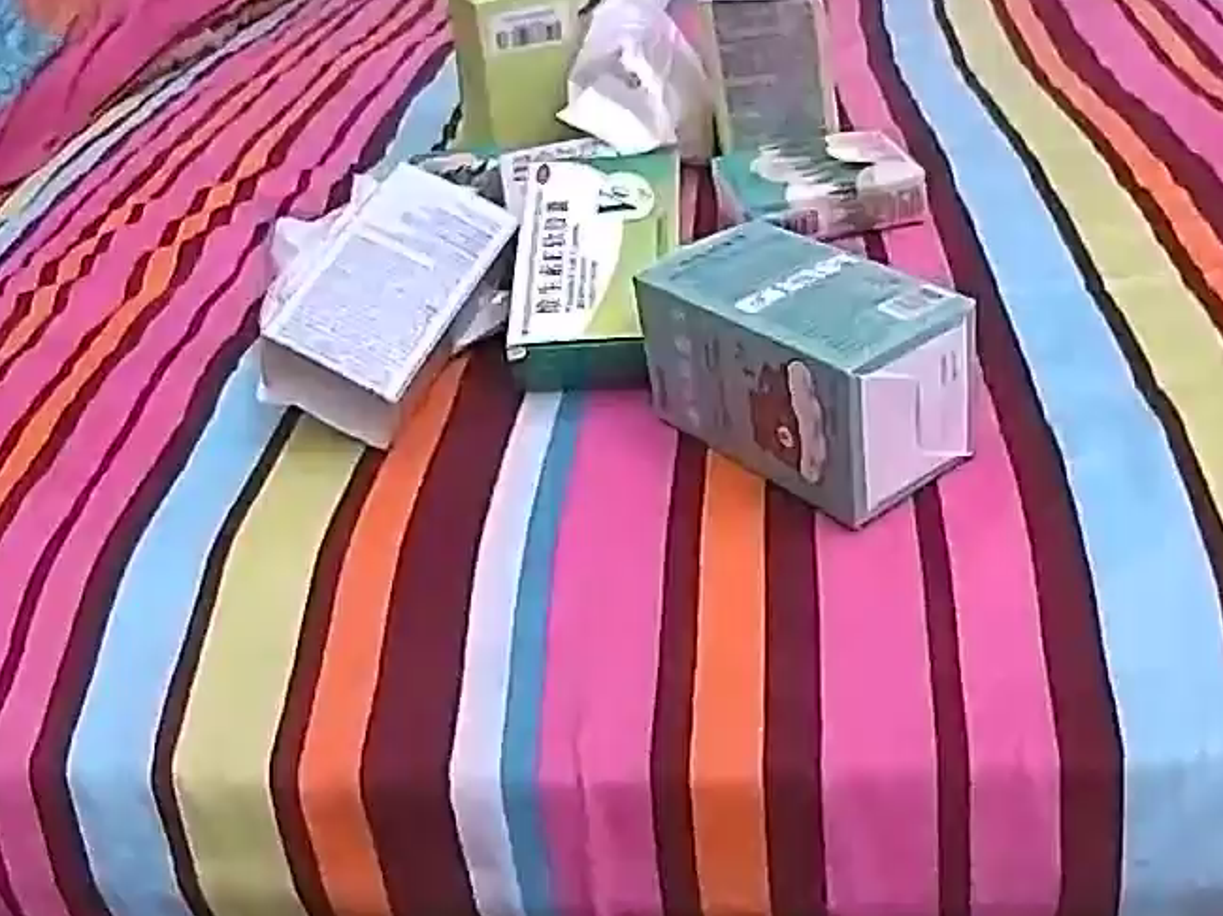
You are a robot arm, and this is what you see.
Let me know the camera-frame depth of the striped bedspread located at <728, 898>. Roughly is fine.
26 cm
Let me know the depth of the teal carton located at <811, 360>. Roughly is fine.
27 cm
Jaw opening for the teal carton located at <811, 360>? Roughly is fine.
6 cm
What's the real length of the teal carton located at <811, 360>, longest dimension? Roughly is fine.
9 cm
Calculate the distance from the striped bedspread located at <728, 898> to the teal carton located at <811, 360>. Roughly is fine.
13 cm
